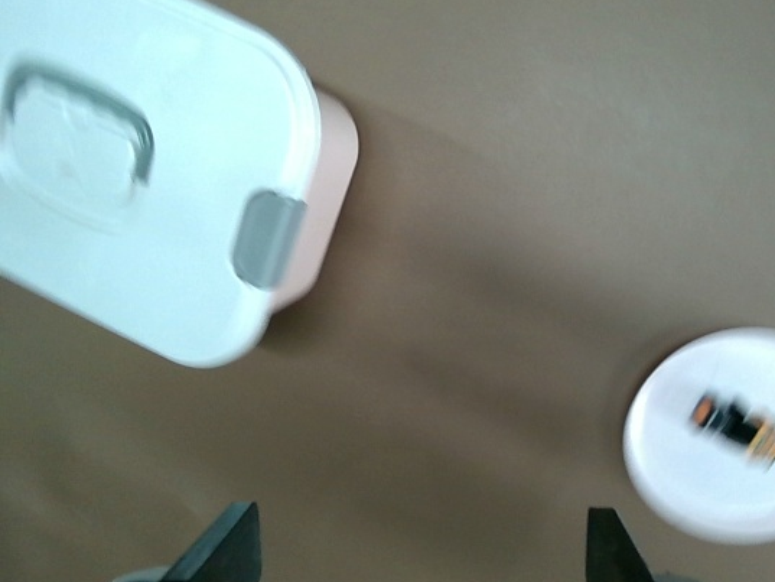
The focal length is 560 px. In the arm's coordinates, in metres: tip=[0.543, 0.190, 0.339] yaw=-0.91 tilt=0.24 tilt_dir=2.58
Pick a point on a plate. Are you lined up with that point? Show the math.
Plate: at (697, 477)
Where the gripper would land: (538, 308)
Gap right in the picture: about 0.145 m
Gap up in the picture: about -0.149 m
Picture right, in the arm's axes = (cos(yaw), sin(yaw)) = (cos(-0.91), sin(-0.91)) = (0.614, -0.790)
Picture up, in the arm's axes = (-sin(yaw), cos(yaw)) = (0.790, 0.614)
Move = gap right * picture right + gap up * picture up = 0.145 * (0.614, -0.790) + (-0.149) * (0.790, 0.614) = (-0.029, -0.206) m
Goal = tip + move = (0.543, 0.190) + (-0.029, -0.206) = (0.514, -0.016) m
Distance to move = sqrt((-0.029)^2 + (-0.206)^2) = 0.208 m
Lined up (within 0.02 m)? 0.208 >= 0.02, so no
